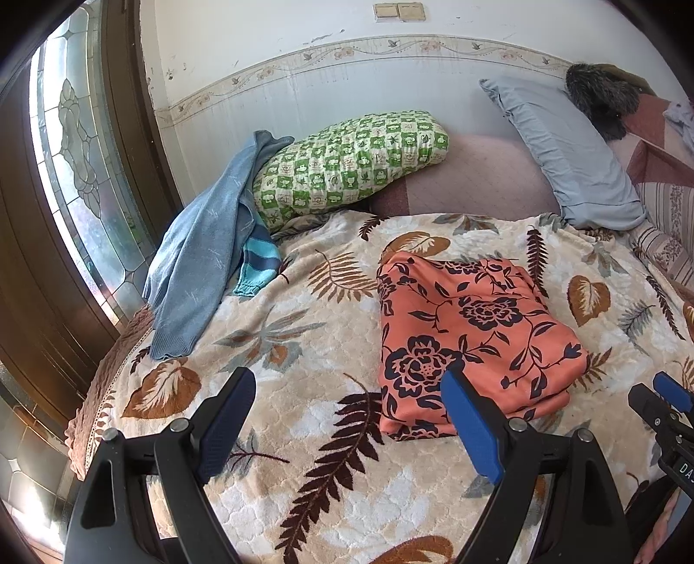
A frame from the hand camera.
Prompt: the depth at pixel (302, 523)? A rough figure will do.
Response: roughly 0.18 m

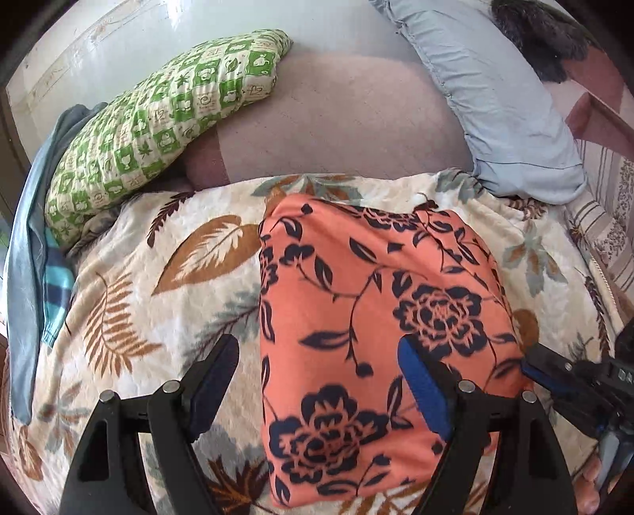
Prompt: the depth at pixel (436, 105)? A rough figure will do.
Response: roughly 0.32 m

